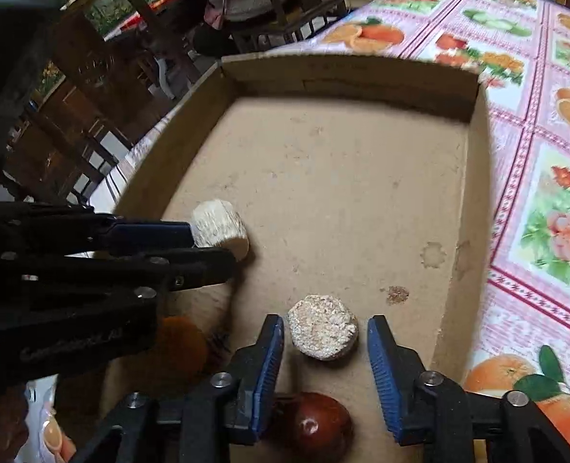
**Question:** What's the as-the-crow-flies distance from the spot at pixel (240, 400) to the spot at pixel (523, 363)? (in mm)
**Answer:** 132 millimetres

**Question:** What's the as-the-crow-flies distance from the spot at pixel (548, 203) to the spot at pixel (475, 240)? (in mm)
**Answer:** 75 millimetres

**Question:** What's the as-the-crow-flies distance from the spot at pixel (414, 387) to the spot at pixel (389, 83)? (in mm)
**Answer:** 189 millimetres

**Question:** Give me the depth of the spot at pixel (475, 240). (in mm)
**Answer:** 117 millimetres

**Question:** Of the spot at pixel (548, 203) and the spot at pixel (389, 83), which has the smaller depth?
**Answer:** the spot at pixel (548, 203)

**Question:** What's the z-distance of the spot at pixel (414, 387) from the camera? (in mm)
**Answer:** 71 millimetres

**Question:** Let me know the depth of the spot at pixel (523, 363). (in mm)
**Answer:** 100 millimetres

**Question:** what depth is the spot at pixel (240, 400) at
(in mm)
**Answer:** 73 millimetres

